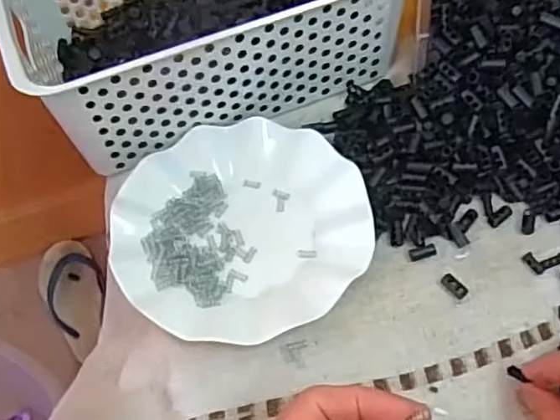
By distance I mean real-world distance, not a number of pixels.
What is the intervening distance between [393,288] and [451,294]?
0.039 meters

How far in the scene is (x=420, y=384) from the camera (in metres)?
0.389

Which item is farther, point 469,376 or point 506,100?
point 506,100

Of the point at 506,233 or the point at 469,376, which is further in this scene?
the point at 506,233

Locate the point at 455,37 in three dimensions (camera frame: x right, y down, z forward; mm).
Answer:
(131, -128, 458)

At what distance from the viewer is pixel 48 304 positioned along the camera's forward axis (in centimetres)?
95.0

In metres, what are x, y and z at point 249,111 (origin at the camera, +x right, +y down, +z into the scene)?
(-0.024, -0.080, 0.501)

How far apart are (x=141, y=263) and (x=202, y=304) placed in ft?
0.181

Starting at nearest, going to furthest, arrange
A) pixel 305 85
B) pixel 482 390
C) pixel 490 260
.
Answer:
pixel 482 390
pixel 490 260
pixel 305 85

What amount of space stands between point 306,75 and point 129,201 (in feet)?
0.563

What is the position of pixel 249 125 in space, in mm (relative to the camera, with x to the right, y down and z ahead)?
(-25, -67, 493)

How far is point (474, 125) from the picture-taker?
1.486ft

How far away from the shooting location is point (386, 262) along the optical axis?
17.23 inches

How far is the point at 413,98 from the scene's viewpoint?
46.4cm

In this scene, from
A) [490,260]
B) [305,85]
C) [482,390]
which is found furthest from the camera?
[305,85]

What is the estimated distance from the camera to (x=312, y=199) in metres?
0.464

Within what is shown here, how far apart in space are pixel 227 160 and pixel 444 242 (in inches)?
6.99

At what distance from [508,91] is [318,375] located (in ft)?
0.808

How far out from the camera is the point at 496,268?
429 millimetres

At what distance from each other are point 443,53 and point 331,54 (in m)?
0.085

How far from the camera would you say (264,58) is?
0.460m

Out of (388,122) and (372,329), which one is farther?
(388,122)

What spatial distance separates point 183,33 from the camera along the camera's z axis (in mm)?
465
